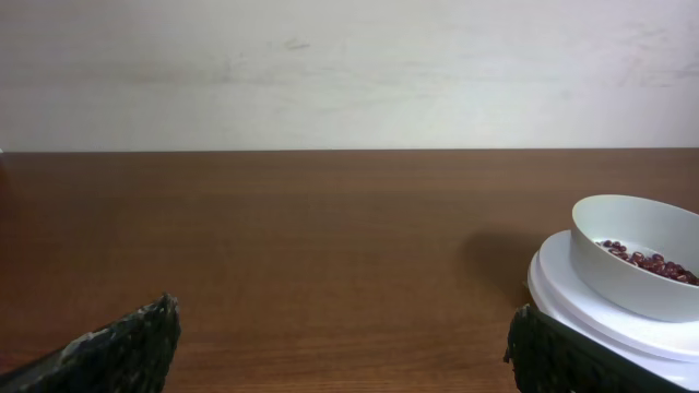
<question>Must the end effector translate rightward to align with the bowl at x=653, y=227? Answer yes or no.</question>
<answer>Yes</answer>
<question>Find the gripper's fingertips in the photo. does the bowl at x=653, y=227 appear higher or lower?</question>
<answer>Higher</answer>
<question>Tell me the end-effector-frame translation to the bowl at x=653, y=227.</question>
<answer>Right 27.6 cm; down 9.3 cm; forward 20.4 cm</answer>
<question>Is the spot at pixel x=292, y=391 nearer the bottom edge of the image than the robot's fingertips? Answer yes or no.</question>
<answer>Yes</answer>
